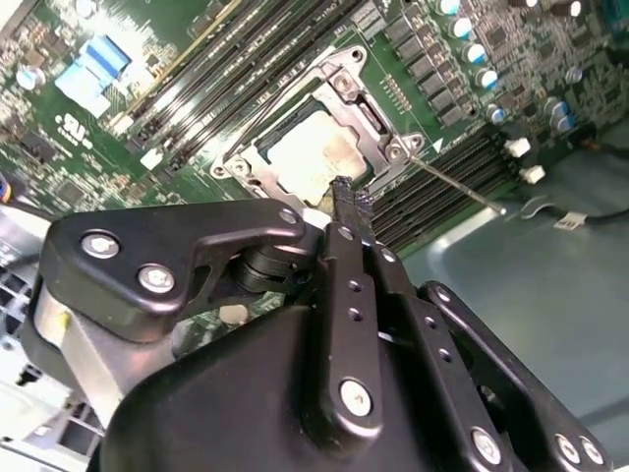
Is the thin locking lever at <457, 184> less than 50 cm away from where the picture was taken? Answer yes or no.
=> yes
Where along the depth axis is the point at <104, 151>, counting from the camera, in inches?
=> 8.2 in
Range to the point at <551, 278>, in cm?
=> 18.2 cm
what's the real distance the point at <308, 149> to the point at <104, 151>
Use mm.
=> 109 mm
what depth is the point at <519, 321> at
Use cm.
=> 17.8 cm
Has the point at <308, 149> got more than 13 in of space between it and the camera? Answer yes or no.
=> no
